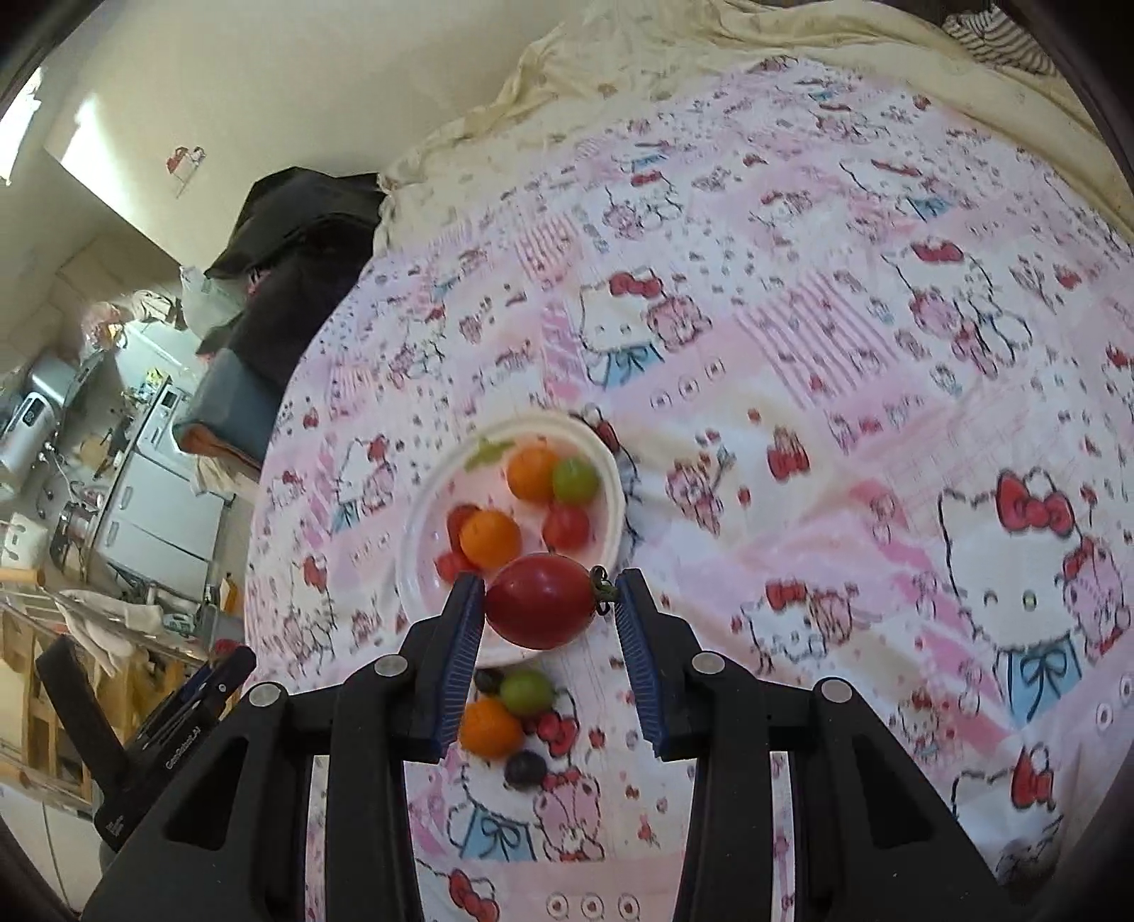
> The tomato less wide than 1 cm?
No
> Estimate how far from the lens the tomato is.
11.6 cm
